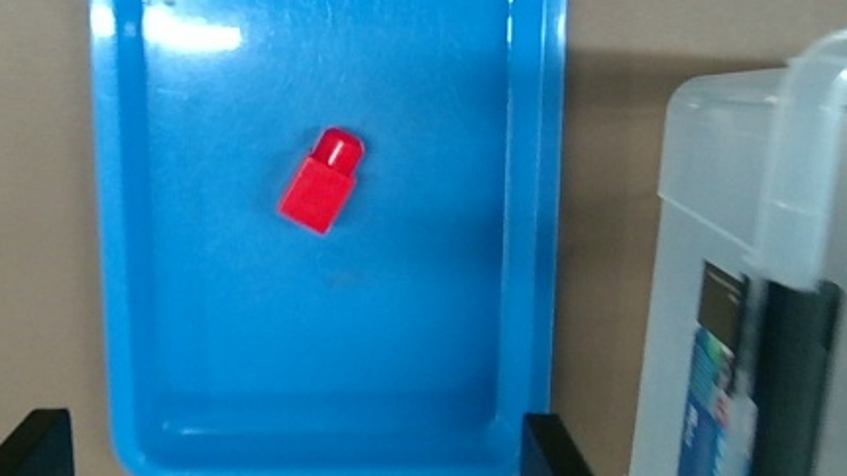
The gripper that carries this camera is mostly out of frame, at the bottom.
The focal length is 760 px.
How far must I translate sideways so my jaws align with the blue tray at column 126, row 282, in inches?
Left: 4.7 inches.
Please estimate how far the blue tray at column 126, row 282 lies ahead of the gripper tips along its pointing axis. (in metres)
About 0.284 metres.
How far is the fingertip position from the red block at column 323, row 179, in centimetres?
About 27.6 centimetres.
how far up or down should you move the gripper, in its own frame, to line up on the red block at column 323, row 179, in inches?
Up: 1.3 inches.
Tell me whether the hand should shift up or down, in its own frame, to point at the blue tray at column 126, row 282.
Down.
